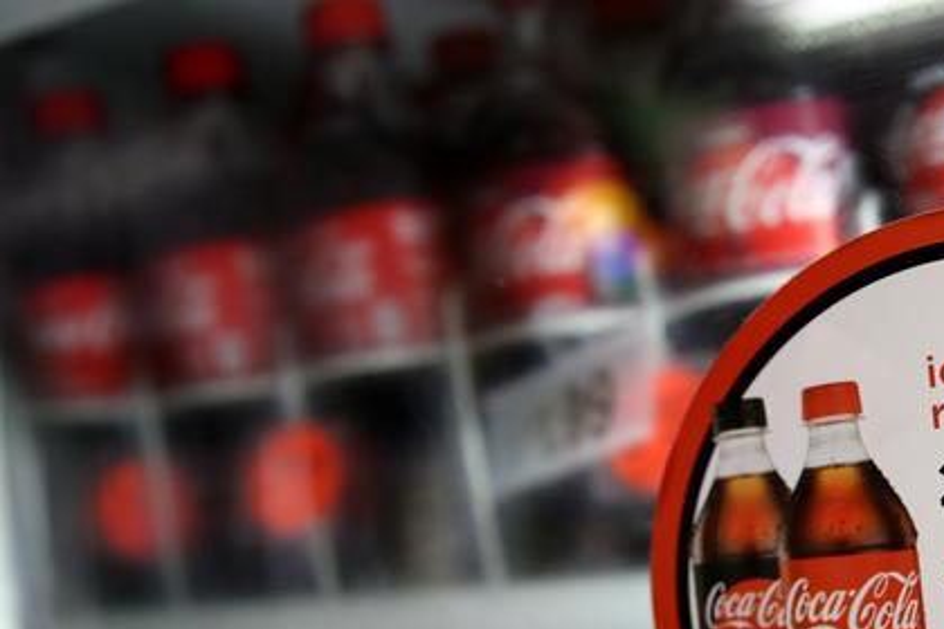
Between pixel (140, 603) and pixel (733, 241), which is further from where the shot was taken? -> pixel (140, 603)
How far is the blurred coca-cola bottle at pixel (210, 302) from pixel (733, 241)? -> 22.0 cm
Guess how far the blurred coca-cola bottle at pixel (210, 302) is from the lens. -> 82.5 cm
